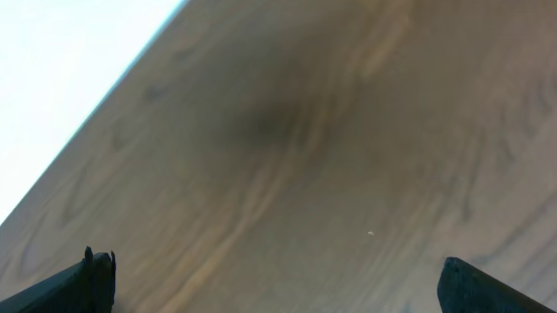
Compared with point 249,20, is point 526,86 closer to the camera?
Yes
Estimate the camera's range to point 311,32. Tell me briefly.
Depth: 453 millimeters.
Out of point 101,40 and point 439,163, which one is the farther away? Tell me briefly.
point 101,40
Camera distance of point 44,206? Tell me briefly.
520 millimeters from the camera.
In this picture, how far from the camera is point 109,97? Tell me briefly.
I'd estimate 546 millimeters.
